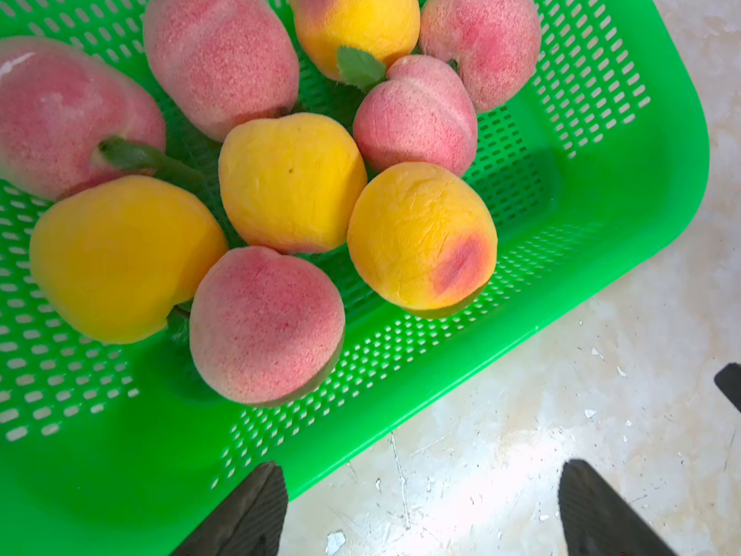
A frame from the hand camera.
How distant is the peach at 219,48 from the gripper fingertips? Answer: Approx. 18.9cm
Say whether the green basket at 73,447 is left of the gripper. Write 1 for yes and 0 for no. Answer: 1
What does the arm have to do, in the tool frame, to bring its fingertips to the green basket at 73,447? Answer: 13.9cm left / 4.0cm down / 4.4cm forward
